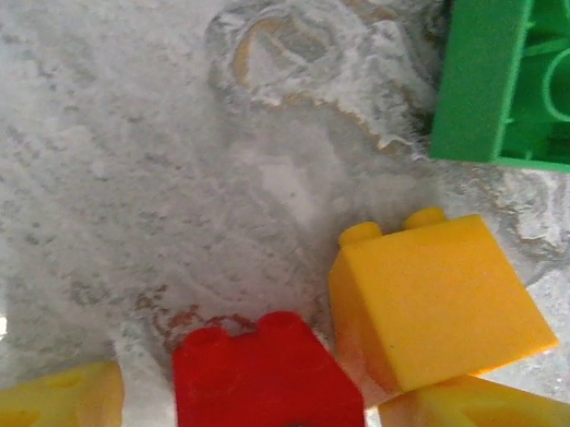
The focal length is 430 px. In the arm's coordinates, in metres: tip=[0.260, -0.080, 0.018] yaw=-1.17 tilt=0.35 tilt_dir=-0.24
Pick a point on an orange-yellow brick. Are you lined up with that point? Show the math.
Orange-yellow brick: at (429, 298)
Going straight down, the gripper lands at: (248, 383)
Error right in the image ≈ 0.033 m
Error up in the image ≈ 0.021 m
Image right, in the arm's axes = (cos(yaw), sin(yaw)) = (cos(-1.17), sin(-1.17)) = (0.390, -0.921)
Image up, in the arm's axes = (-sin(yaw), cos(yaw)) = (0.921, 0.390)
Move = error right × image right + error up × image up = 0.033 × (0.390, -0.921) + 0.021 × (0.921, 0.390) = (0.032, -0.022) m
Goal = tip + move = (0.260, -0.080) + (0.032, -0.022) = (0.292, -0.102) m
Distance to move = √(0.032² + (-0.022)²) = 0.039 m
Lined up (within 0.02 m)? 0.039 ≥ 0.02, so no
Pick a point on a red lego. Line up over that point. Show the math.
Red lego: at (270, 412)
Going straight down, the gripper lands at: (248, 383)
Error right in the image ≈ -0.002 m
Error up in the image ≈ 0.008 m (measured parallel to the ground, though from here the point appears below the landing spot)
Image right, in the arm's axes = (cos(yaw), sin(yaw)) = (cos(-1.17), sin(-1.17)) = (0.390, -0.921)
Image up, in the arm's axes = (-sin(yaw), cos(yaw)) = (0.921, 0.390)
Move = error right × image right + error up × image up = -0.002 × (0.390, -0.921) + 0.008 × (0.921, 0.390) = (0.007, 0.005) m
Goal = tip + move = (0.260, -0.080) + (0.007, 0.005) = (0.267, -0.075) m
Distance to move = √(0.007² + 0.005²) = 0.009 m
Lined up to begin with (within 0.02 m)? 0.009 < 0.02, so yes
